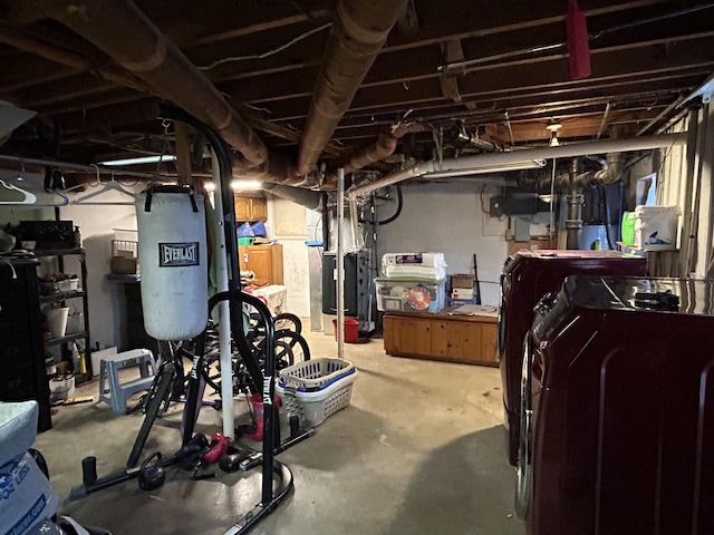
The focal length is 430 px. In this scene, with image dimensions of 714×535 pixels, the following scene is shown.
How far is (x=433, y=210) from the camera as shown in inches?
235

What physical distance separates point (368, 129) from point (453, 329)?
244 centimetres

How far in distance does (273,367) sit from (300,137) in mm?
1698

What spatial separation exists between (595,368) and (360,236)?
495cm

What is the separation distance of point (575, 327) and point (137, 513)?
240 cm

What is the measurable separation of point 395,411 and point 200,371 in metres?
1.65

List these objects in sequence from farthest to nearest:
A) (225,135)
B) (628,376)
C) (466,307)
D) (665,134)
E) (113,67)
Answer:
(466,307) > (665,134) > (225,135) > (113,67) > (628,376)

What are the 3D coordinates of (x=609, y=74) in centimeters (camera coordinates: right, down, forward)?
(126, -97, 217)

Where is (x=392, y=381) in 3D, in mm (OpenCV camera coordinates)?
(343, 1116, 4234)

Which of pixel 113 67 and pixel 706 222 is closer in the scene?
pixel 113 67

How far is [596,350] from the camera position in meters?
1.05

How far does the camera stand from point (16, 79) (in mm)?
2137

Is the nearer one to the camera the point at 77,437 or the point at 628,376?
the point at 628,376

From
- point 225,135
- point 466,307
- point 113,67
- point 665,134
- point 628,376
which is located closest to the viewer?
point 628,376

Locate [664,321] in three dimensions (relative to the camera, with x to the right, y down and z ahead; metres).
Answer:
(0.72, 0.13, 1.02)

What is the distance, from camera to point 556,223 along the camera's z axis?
17.4 feet

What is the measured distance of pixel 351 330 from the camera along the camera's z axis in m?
5.53

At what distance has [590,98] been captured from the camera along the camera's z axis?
2.75 metres

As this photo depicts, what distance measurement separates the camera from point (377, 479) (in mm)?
2611

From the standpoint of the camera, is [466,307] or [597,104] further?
[466,307]

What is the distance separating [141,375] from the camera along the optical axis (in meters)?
4.05

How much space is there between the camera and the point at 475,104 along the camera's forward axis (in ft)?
9.06

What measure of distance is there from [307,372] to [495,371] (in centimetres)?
202
